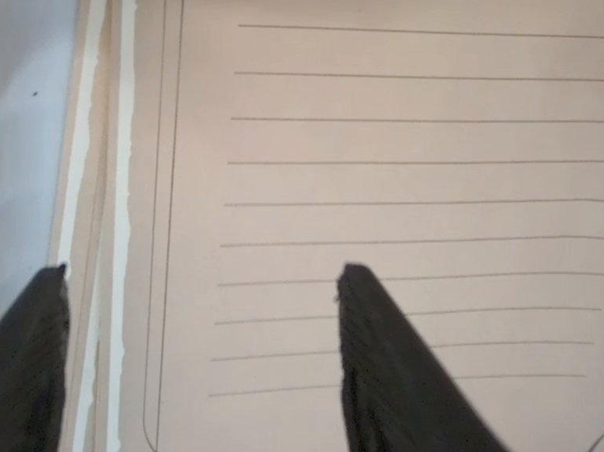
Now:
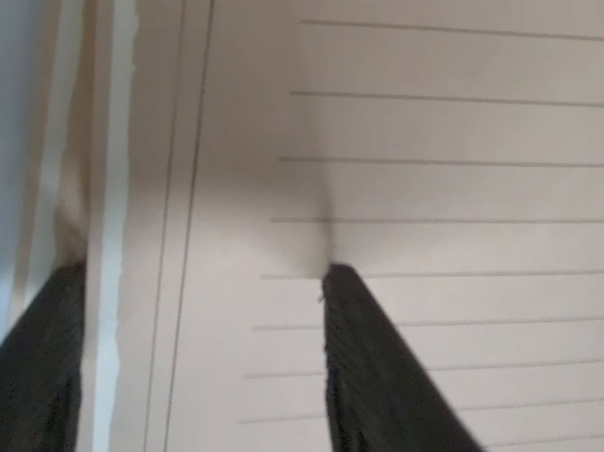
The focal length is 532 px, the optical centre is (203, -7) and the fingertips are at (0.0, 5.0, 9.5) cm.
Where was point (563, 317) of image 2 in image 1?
[453, 200]
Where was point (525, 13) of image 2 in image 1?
out of view
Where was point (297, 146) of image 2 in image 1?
[246, 62]
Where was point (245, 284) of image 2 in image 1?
[217, 167]
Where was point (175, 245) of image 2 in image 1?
[167, 132]
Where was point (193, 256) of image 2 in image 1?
[179, 141]
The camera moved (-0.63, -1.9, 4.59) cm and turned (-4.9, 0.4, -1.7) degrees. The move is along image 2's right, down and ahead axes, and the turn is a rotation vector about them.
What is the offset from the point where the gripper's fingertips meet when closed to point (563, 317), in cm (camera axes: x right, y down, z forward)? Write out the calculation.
In image 1: (453, 200)
Lens distortion: small
With the camera's turn undone = (453, 200) rotated by (4.9, -0.4, 1.7) degrees = (436, 156)
Shift in y = 156 - 317 = -161 px
Pixels from centre = 156 - (-7) = 163 px
Depth = (focal length * move down - pixels from centre * move ahead) / shift = (532 * (-1.9) - 163 * 4.59) / (-161) = (-1010.8 - 748.17) / (-161) = -1758.97 / (-161) = 10.9 cm
Right of the camera: about 7.4 cm
Down from the camera: about 6.2 cm
From the fingertips = (right, down, depth) - fingertips = (7.4, 6.2, 10.9) - (0.0, 5.0, 9.5) = (7.4, 1.2, 1.4) cm
Is that point where the fingertips would close? no
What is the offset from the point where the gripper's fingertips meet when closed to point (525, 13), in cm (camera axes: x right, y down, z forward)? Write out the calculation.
In image 1: out of view, so can't triangulate
Estimated depth: about 8.8 cm
Right of the camera = (x - centre x) * depth / focal length = (525 - 203) * 8.8 / 532 = 5.3 cm
Down from the camera = (y - centre y) * depth / focal length = (13 - (-7)) * 8.8 / 532 = 0.3 cm
From the fingertips = (right, down, depth) - fingertips = (5.3, 0.3, 8.8) - (0.0, 5.0, 9.5) = (5.3, -4.7, -0.7) cm
Is that point where the fingertips would close? no
